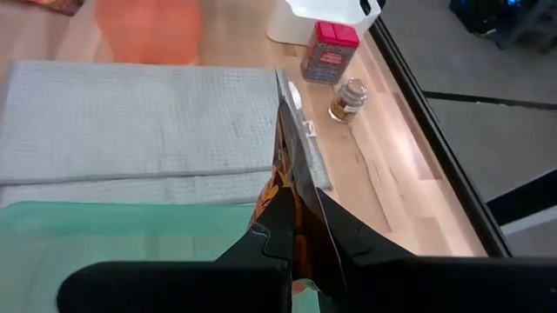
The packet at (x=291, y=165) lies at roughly 107 millimeters from the camera.
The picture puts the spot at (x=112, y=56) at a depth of 398 millimeters.
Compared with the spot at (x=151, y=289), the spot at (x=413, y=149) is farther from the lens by 399 millimeters.
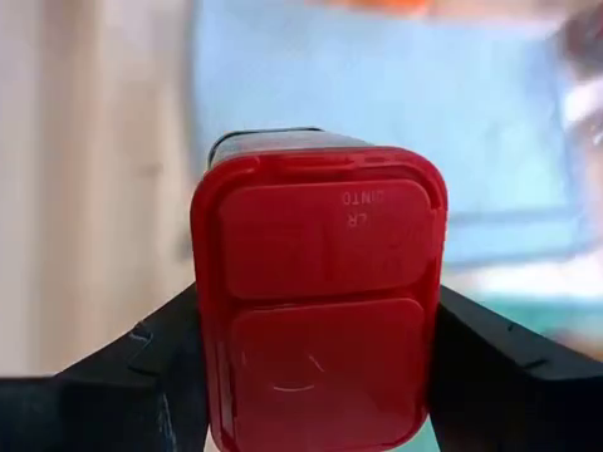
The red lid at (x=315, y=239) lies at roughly 73 millimeters from the camera.
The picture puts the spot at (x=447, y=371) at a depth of 83 millimeters.
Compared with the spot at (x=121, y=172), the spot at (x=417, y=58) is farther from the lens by 96 millimeters.
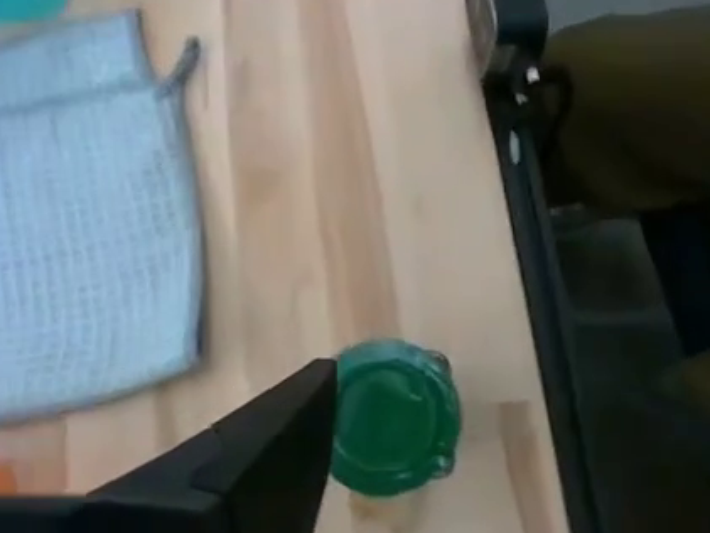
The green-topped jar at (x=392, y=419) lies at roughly 154 millimeters from the camera.
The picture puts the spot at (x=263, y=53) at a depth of 320 millimeters.
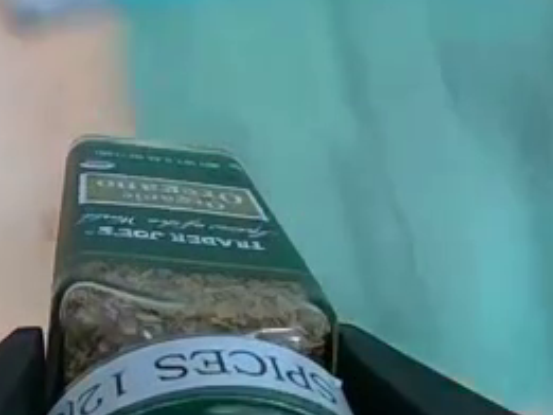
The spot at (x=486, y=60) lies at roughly 327 millimeters from the camera.
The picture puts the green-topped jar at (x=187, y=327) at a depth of 86 millimeters.
